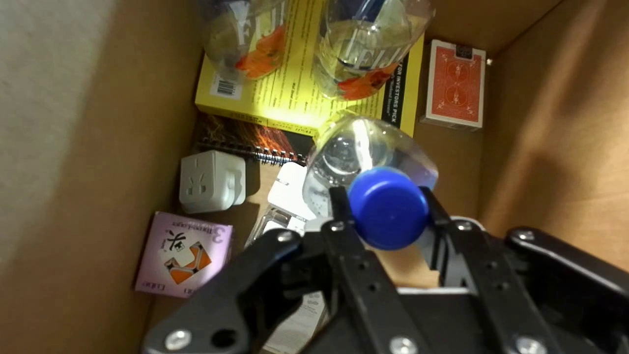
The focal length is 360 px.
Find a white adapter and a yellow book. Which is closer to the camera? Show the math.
White adapter: at (213, 168), depth ≈ 30.0 cm
Yellow book: at (280, 102), depth ≈ 33.2 cm
Depths: 30.0 < 33.2
Closer to the camera: white adapter
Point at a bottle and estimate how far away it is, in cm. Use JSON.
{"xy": [372, 30], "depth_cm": 23.4}
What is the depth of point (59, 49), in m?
0.141
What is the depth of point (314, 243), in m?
0.127
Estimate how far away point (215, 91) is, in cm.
32.6
